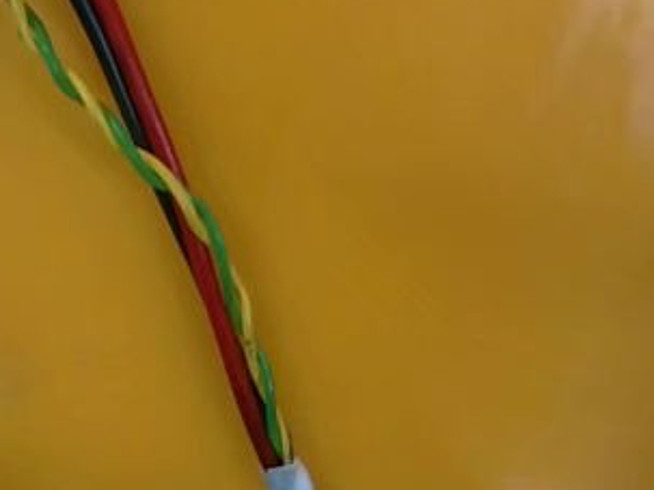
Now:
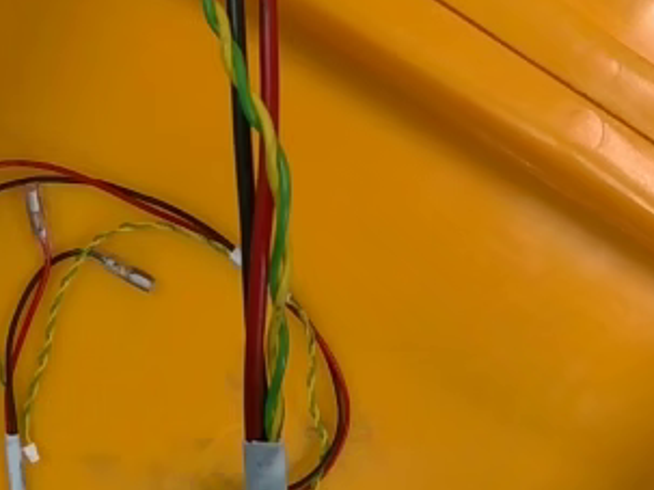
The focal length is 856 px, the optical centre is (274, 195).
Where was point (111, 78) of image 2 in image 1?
out of view
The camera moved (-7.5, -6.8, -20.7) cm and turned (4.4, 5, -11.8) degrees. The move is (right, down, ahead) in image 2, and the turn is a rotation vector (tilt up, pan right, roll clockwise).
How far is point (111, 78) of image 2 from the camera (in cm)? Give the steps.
In image 1: out of view, so can't triangulate
Depth by eye ≈ 25.5 cm
